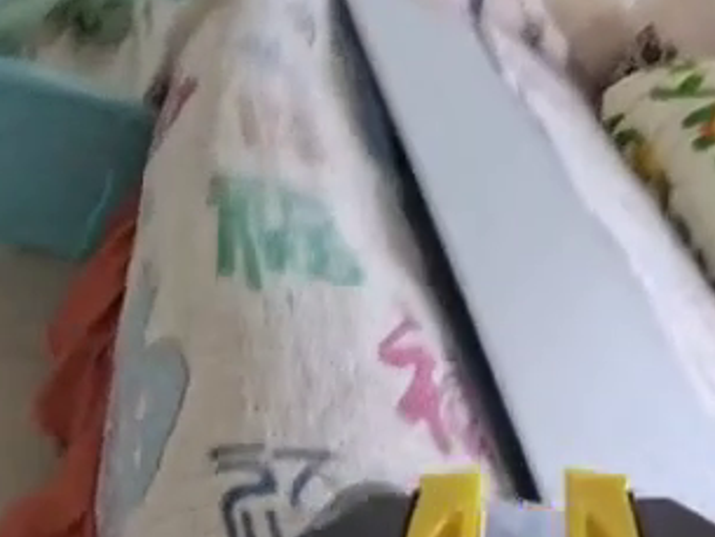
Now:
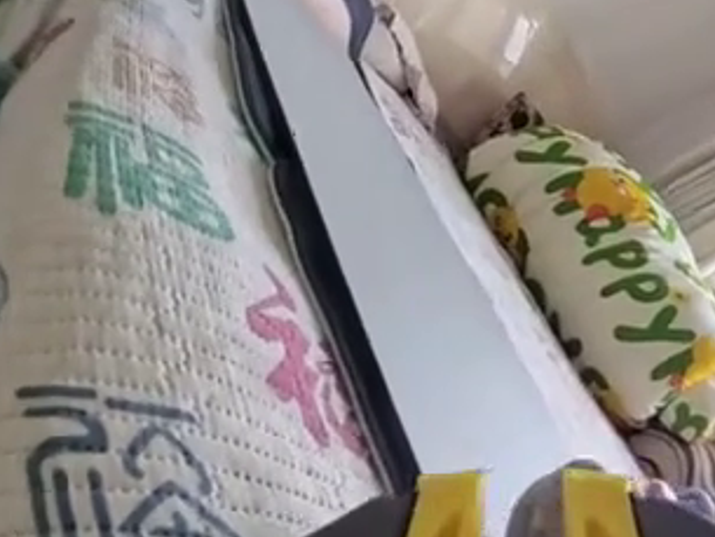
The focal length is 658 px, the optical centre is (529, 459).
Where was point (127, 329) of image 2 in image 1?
[284, 388]
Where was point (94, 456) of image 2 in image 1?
[269, 497]
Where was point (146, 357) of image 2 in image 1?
[300, 409]
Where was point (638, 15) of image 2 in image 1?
out of view
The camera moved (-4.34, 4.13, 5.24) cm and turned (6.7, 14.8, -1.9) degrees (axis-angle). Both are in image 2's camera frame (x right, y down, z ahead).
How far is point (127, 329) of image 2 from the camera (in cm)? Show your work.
Match in image 1: (284, 388)
Lens distortion: too large to triangulate
Depth ≈ 20.7 cm
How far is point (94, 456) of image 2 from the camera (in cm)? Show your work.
Match in image 1: (269, 497)
Lens distortion: too large to triangulate
Depth ≈ 17.0 cm
